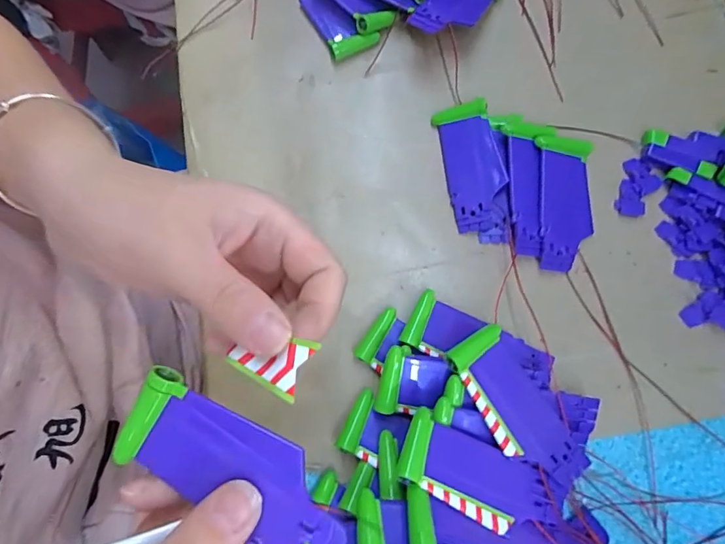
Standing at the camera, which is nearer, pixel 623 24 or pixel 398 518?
pixel 398 518

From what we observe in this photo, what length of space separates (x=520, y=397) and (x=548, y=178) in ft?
0.47

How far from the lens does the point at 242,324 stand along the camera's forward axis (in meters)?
0.16

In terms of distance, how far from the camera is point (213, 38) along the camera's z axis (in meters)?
0.35

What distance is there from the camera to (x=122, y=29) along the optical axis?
2.537 feet

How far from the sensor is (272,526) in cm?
15.6

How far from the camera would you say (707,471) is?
26.0 centimetres

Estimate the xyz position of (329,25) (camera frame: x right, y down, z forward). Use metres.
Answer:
(-0.025, -0.183, 0.338)

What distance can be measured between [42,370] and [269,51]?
0.26 m

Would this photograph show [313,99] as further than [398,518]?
Yes

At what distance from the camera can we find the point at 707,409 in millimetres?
268

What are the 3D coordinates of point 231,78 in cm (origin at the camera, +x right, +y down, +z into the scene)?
(-9.9, -14.6, 34.3)

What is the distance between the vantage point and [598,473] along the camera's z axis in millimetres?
262

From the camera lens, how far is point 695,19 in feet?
1.10

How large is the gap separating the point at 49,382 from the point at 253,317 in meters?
0.15

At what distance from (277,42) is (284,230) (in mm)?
229

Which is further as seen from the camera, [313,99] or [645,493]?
[313,99]

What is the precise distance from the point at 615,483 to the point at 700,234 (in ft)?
0.53

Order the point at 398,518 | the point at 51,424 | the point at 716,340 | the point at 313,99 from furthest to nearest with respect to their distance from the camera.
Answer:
the point at 313,99, the point at 716,340, the point at 51,424, the point at 398,518

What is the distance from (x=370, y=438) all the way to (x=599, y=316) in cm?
16.1

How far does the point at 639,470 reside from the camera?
262 mm

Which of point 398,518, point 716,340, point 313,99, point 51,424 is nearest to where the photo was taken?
point 398,518

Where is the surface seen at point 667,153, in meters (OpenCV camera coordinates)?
(0.201, -0.078, 0.300)
